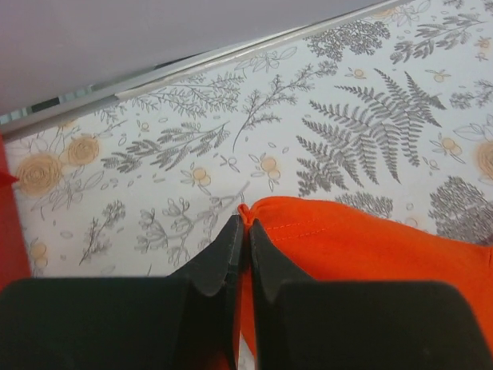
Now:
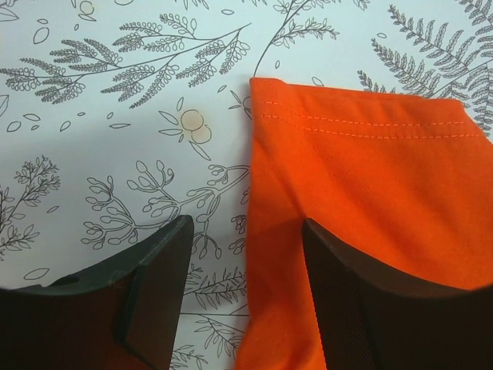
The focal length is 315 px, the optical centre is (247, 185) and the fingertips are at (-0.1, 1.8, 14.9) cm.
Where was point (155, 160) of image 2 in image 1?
[178, 197]
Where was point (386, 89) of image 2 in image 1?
[316, 144]
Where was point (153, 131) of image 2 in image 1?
[177, 182]
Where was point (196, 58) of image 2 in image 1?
[200, 142]
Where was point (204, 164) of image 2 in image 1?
[207, 197]
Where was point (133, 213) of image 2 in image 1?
[165, 230]
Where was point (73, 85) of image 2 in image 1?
[136, 163]
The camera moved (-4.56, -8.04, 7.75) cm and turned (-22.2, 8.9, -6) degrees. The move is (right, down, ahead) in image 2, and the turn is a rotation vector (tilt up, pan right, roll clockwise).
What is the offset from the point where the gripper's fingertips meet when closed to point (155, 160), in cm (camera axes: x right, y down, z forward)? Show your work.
In image 1: (178, 197)
Lens distortion: small
Without the rotation = (178, 197) rotated by (22.2, -8.9, 6) degrees = (123, 56)
Disparity in y = 56 − 160 = -104 px
Pixels from centre = 56 − 185 = -129 px
Depth = (focal length × move down − pixels from centre × move ahead) / disparity = (315 × (-8.04) − (-129) × 7.75) / (-104) = (-2532.6 − (-999.75)) / (-104) = -1532.85 / (-104) = 14.7 cm
Right of the camera = (x − centre x) × depth / focal length = (155 − 247) × 14.7 / 315 = -4.3 cm
Down from the camera = (y − centre y) × depth / focal length = (160 − 185) × 14.7 / 315 = -1.2 cm
Offset = (right, down, depth) − fingertips = (-4.3, -1.2, 14.7) − (-0.1, 1.8, 14.9) = (-4.2, -3.0, -0.2) cm
Is that point where the fingertips would close? no
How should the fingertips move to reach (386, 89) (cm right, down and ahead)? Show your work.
In image 1: (316, 144)
Lens distortion: small
Without the rotation = (316, 144) rotated by (22.2, -8.9, 6) degrees = (282, 15)
Disparity in x = 282 − 386 = -104 px
Pixels from centre = 282 − 247 = 35 px
Depth = (focal length × move right − pixels from centre × move ahead) / disparity = (315 × (-4.56) − 35 × 7.75) / (-104) = (-1436.4 − 271.25) / (-104) = -1707.65 / (-104) = 16.4 cm
Right of the camera = (x − centre x) × depth / focal length = (386 − 247) × 16.4 / 315 = 7.2 cm
Down from the camera = (y − centre y) × depth / focal length = (89 − 185) × 16.4 / 315 = -5.0 cm
Offset = (right, down, depth) − fingertips = (7.2, -5.0, 16.4) − (-0.1, 1.8, 14.9) = (7.3, -6.8, 1.5) cm
Is that point where the fingertips would close? no
